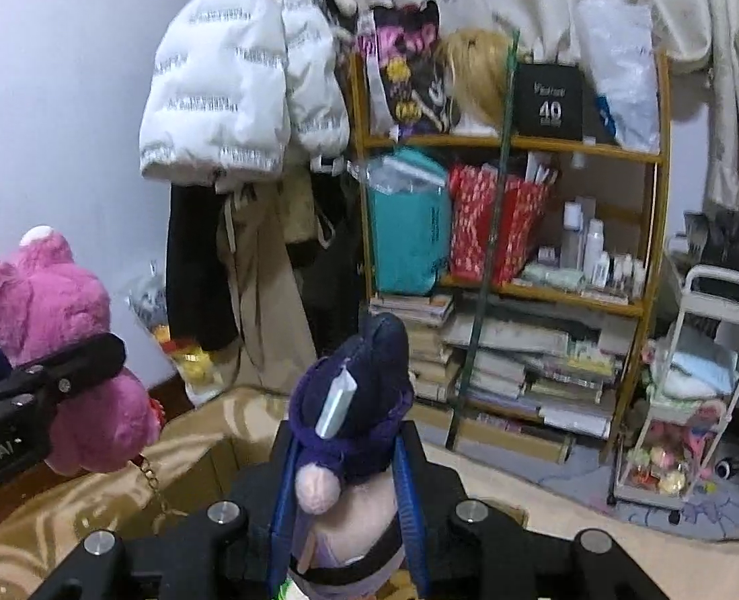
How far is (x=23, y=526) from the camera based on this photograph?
0.987 ft

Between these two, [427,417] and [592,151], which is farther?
[427,417]

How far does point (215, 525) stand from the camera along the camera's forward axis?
0.069m

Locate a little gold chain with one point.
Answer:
(153, 483)

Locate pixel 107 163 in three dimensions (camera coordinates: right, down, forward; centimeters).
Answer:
(-71.5, -39.2, 94.0)

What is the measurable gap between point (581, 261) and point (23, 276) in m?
0.981

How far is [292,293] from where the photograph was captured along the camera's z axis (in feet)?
3.456

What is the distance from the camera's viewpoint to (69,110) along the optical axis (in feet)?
2.662

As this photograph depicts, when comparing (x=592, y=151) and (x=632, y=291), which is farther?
(x=632, y=291)

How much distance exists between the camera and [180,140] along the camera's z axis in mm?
634

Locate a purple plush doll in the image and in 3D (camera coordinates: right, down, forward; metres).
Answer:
[348,426], at (-0.005, 0.031, 0.100)

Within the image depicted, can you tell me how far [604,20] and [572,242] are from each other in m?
0.515

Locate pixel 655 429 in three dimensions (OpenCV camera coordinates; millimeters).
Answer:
(718, 303, 816)

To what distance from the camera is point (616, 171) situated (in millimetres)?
898

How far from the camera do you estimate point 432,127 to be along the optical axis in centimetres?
88.4

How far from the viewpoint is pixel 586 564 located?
0.057 metres

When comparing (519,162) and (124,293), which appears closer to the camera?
(519,162)

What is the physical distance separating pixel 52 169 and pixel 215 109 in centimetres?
56.8

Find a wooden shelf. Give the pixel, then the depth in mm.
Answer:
(644, 298), 753 mm

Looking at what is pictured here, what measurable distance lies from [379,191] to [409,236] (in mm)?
118
